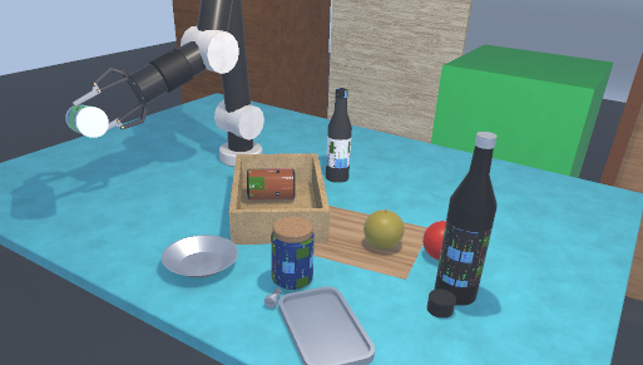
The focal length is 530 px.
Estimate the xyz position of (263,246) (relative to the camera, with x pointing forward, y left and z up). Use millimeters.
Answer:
(1063, 118, -131)

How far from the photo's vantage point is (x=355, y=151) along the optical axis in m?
1.549

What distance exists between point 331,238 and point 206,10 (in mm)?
574

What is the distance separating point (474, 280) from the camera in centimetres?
89.0

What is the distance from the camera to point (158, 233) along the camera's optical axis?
1.093 metres

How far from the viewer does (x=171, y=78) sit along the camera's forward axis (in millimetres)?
1143

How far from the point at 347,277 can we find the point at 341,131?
43.8 cm

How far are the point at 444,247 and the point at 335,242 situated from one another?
265 mm

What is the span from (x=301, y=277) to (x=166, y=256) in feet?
0.870

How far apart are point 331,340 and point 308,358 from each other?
0.174ft

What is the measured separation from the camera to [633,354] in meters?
1.827

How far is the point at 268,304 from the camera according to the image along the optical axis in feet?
2.893

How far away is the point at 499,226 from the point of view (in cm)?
117.1

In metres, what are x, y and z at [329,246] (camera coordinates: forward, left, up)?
(1.070, -0.014, -0.132)

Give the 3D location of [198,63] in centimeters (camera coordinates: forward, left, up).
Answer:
(117.5, 26.9, 25.8)

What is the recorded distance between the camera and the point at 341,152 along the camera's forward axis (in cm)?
131.4

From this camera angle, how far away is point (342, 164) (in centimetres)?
133.0
